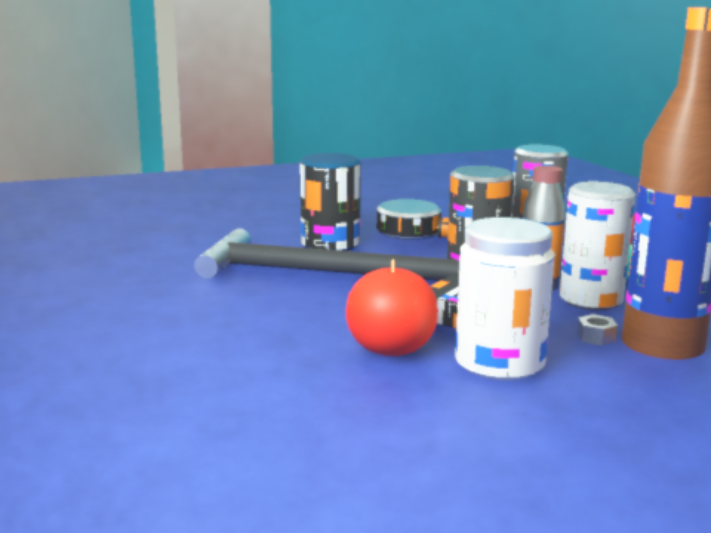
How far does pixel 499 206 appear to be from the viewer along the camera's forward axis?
968 millimetres

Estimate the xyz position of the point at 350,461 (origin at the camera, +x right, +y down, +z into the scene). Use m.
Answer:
(-0.003, 0.135, 0.596)

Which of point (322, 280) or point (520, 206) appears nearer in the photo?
point (322, 280)

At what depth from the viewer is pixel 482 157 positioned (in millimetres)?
1639

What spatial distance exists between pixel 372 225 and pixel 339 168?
0.17 meters

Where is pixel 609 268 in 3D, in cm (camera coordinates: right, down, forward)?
(25.6, 0.2, 85.6)

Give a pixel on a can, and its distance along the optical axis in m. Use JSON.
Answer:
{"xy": [596, 245], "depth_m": 0.849}

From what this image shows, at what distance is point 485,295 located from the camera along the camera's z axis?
27.33 inches

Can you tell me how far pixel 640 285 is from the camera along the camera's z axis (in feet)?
2.49

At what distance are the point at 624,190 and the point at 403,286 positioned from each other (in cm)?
27.6

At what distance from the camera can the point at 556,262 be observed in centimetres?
91.8

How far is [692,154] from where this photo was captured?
0.70m

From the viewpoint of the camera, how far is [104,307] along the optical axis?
0.87 m

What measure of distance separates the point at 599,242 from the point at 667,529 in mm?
380

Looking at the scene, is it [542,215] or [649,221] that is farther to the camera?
[542,215]

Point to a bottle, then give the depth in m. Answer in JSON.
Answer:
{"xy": [682, 206], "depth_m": 0.716}

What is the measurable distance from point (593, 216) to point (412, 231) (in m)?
0.30

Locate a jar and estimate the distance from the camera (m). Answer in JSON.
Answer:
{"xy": [504, 298], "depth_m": 0.689}

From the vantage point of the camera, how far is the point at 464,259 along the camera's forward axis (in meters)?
0.71

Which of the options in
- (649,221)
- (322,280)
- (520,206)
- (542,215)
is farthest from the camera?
(520,206)

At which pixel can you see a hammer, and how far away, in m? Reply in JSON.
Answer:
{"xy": [314, 259], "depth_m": 0.971}
